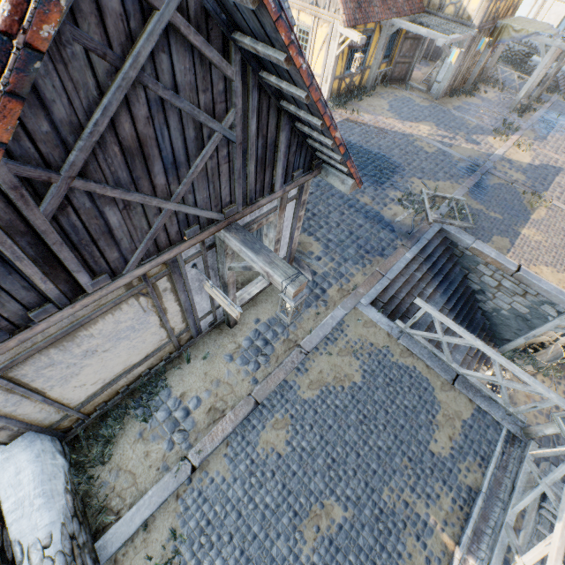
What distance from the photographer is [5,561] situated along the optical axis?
321cm

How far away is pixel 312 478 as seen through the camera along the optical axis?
477cm

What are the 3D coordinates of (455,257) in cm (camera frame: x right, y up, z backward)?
(571, 83, -934)

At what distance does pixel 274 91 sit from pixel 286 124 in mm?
483

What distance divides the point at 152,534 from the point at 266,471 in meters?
1.82

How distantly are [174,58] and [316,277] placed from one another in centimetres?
564

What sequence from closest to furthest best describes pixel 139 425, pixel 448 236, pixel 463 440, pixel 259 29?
1. pixel 259 29
2. pixel 139 425
3. pixel 463 440
4. pixel 448 236

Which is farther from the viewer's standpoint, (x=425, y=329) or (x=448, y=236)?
(x=448, y=236)

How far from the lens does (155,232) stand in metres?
3.00

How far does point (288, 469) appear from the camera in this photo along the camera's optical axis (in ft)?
15.8

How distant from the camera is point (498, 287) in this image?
29.4 feet

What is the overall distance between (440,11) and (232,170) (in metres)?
17.4

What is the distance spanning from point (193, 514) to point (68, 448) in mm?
2292

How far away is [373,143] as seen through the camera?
462 inches

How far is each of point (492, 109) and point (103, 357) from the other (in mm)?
20753

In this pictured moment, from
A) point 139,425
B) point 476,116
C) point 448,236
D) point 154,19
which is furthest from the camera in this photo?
point 476,116

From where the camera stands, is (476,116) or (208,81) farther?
(476,116)

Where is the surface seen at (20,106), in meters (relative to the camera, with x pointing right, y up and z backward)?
(-1.12, 0.76, -1.21)

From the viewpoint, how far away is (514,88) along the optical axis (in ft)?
58.4

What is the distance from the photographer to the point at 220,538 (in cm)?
421

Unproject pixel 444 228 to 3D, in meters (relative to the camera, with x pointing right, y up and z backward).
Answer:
(5.20, 1.74, -9.07)

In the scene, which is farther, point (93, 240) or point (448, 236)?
point (448, 236)

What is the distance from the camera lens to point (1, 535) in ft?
10.9
